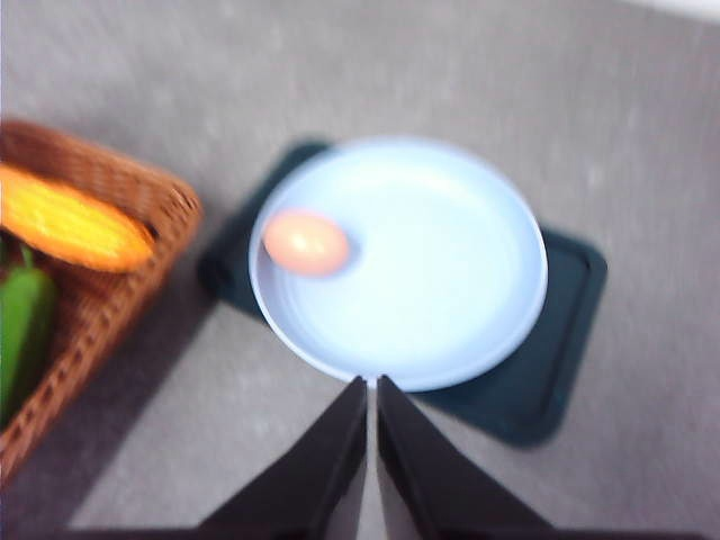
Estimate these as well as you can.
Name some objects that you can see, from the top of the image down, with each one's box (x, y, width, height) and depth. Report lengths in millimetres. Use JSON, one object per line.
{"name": "brown wicker basket", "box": [0, 120, 201, 367], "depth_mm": 346}
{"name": "light blue plate", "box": [249, 137, 298, 253], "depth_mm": 362}
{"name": "dark green tray", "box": [198, 142, 408, 304], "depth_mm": 320}
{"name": "yellow corn", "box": [0, 163, 153, 109], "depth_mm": 330}
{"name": "orange egg", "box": [263, 210, 87, 66], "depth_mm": 339}
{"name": "green pepper", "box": [0, 245, 57, 183], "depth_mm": 313}

